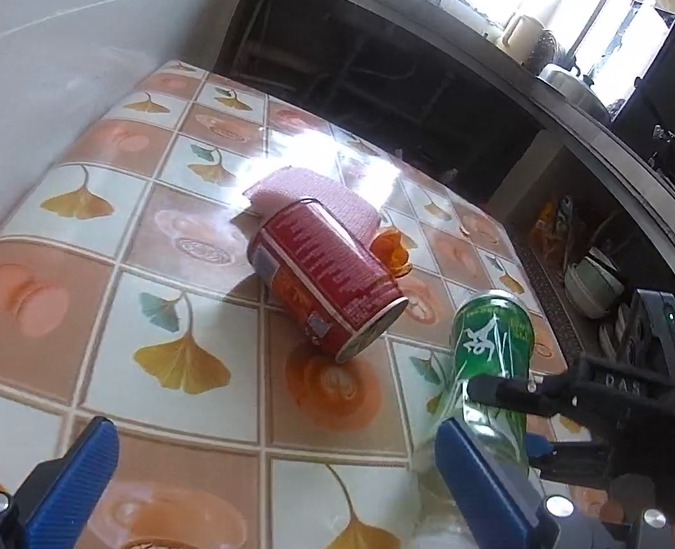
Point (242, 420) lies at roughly 183 mm from the camera.
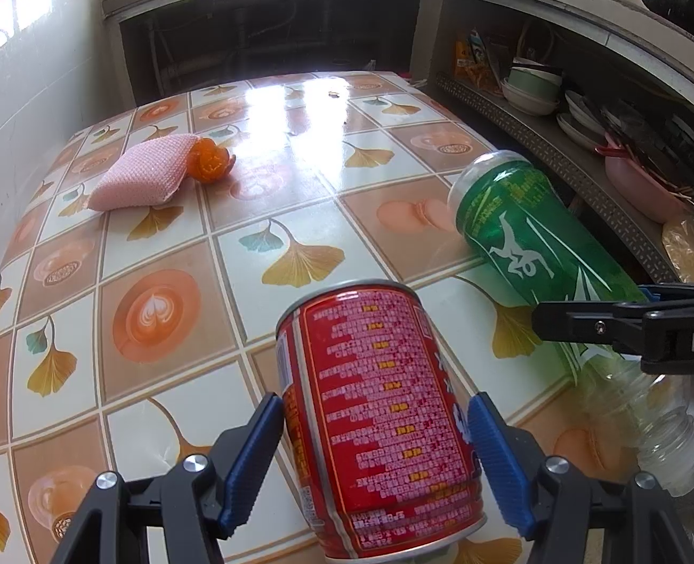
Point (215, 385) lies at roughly 149 mm from the camera.
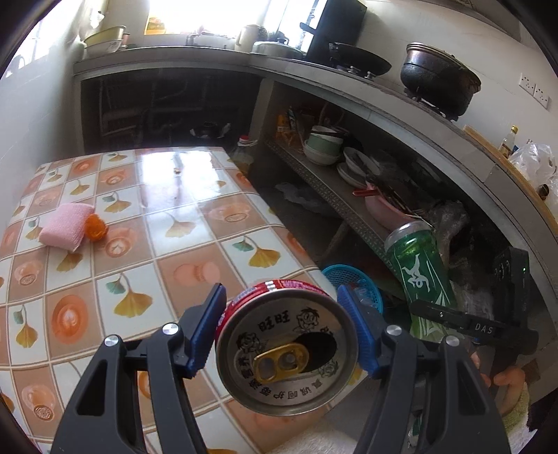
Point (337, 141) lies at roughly 794 mm from the camera.
